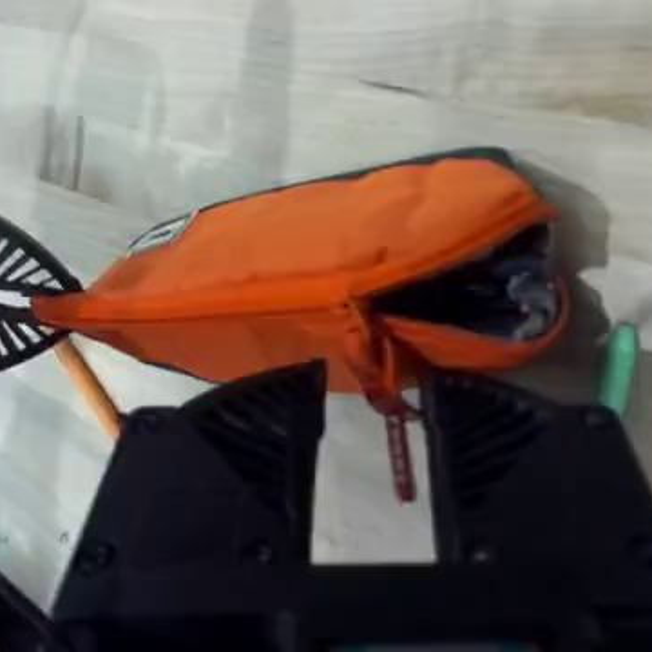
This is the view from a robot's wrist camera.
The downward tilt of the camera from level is 54°.
